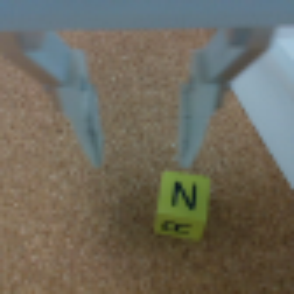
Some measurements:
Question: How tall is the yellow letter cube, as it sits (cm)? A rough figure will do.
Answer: 3

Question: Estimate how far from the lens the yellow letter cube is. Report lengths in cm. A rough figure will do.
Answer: 25

